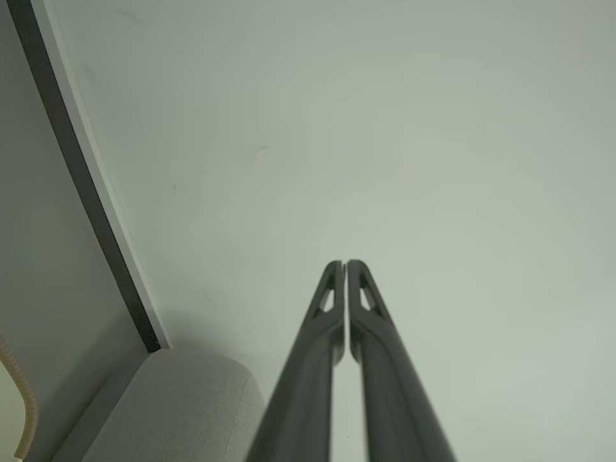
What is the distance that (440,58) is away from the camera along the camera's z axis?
1.616 feet

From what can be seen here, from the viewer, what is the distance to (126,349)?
795 millimetres

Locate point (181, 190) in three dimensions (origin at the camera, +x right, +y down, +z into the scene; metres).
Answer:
(-0.250, -0.079, 0.647)

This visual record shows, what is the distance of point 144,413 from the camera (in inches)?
22.71

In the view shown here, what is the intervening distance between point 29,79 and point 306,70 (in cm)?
47.0

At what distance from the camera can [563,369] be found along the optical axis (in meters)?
0.775

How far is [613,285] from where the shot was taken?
2.089ft

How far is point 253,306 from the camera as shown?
2.548 feet

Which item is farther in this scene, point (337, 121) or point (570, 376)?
point (570, 376)

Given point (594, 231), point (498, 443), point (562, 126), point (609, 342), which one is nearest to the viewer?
point (562, 126)

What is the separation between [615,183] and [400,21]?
0.513 metres

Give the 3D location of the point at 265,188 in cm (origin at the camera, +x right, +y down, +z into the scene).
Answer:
(-8.2, -8.2, 62.6)

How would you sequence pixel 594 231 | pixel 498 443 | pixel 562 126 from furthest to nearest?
pixel 498 443, pixel 594 231, pixel 562 126

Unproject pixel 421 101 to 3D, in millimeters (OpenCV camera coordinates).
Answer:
(195, -222, 525)

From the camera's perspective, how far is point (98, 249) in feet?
2.341

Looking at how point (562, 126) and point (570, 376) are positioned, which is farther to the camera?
point (570, 376)

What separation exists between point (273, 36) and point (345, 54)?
117mm

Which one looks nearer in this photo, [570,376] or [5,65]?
[5,65]

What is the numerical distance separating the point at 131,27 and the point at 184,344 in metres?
0.719

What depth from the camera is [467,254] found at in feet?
2.145

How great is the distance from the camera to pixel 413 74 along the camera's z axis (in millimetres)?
508

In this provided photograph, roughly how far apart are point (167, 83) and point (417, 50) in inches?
16.40

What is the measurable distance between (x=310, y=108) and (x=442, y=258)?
416 mm
